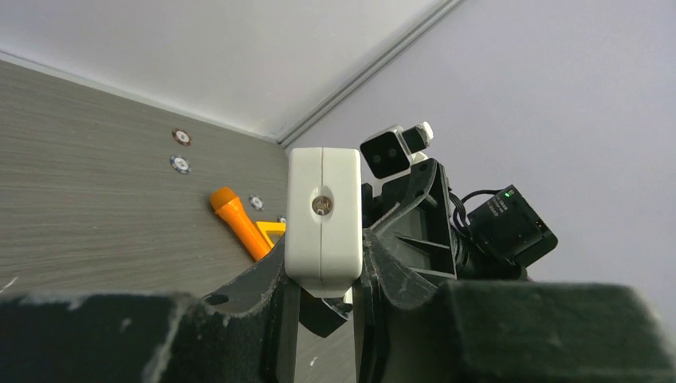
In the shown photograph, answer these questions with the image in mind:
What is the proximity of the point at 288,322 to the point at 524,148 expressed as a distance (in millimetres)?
822

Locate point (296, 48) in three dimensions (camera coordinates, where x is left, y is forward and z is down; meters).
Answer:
(0.094, 0.769, -0.323)

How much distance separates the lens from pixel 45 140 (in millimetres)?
449

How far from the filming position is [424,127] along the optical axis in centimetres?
33.0

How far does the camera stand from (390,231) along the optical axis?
0.223m

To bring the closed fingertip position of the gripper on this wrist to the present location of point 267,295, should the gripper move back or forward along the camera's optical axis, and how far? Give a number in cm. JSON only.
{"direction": "back", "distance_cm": 7.2}

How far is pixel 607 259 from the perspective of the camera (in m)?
0.692

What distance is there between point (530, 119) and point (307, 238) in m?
0.838

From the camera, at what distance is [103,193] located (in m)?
0.472

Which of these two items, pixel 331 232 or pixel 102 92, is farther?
pixel 102 92

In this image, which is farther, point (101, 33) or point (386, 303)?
point (101, 33)

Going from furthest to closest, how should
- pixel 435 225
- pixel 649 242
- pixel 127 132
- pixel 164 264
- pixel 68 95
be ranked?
pixel 649 242 → pixel 127 132 → pixel 68 95 → pixel 164 264 → pixel 435 225

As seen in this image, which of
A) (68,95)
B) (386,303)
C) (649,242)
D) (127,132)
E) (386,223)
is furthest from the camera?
(649,242)

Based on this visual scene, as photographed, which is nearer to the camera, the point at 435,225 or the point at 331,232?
the point at 331,232

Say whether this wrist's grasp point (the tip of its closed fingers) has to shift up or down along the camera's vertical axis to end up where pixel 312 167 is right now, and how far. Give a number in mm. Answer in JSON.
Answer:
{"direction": "up", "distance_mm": 25}

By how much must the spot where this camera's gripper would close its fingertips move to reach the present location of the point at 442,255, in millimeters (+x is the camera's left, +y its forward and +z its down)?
(-78, 97, 27)

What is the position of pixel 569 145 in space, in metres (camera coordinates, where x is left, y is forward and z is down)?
(-0.500, 0.736, -0.101)

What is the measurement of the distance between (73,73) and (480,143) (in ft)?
2.703

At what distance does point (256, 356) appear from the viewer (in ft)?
0.191

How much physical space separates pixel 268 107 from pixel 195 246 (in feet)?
1.540

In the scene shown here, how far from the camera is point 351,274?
0.085 m

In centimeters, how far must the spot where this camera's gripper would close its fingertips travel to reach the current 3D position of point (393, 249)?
8.2

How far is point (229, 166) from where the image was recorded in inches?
29.74

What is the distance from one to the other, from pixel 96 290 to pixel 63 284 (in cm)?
3.4

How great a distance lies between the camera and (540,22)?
778 mm

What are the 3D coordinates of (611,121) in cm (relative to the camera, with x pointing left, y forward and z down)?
(-56.7, 70.5, -14.7)

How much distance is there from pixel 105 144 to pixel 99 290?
23.9cm
